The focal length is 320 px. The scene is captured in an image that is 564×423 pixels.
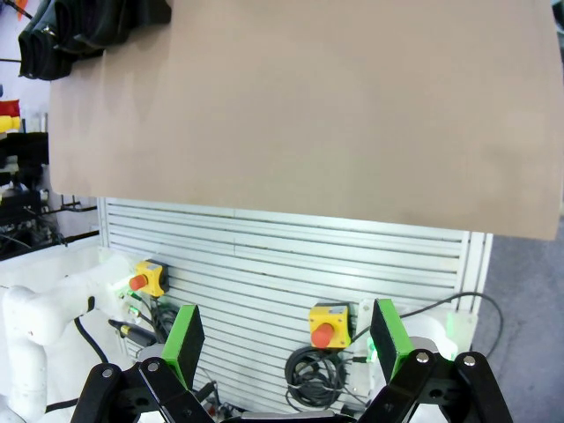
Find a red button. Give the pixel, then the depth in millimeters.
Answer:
[322, 337], 552 millimeters

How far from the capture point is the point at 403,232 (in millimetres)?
558

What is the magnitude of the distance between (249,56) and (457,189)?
376 mm

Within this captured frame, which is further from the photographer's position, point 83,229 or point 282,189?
point 83,229

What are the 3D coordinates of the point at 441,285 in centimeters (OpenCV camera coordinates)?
(30.2, 12.6, 54.0)

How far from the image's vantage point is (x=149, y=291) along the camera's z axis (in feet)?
2.563

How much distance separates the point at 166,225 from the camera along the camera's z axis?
793 millimetres

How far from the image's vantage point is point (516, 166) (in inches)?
13.60

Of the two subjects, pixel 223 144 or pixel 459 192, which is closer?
pixel 459 192

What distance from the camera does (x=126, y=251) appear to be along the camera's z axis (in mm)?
881

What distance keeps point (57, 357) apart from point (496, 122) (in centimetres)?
135.5

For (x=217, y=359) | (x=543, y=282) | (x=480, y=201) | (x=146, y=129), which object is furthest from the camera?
(x=543, y=282)

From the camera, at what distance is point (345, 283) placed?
2.034 ft

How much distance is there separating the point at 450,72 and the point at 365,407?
0.689m

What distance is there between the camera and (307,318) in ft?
2.191

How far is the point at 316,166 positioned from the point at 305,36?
0.203 metres

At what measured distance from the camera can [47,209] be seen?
2.489 m

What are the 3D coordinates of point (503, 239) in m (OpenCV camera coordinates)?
(0.917, 0.088, 1.094)
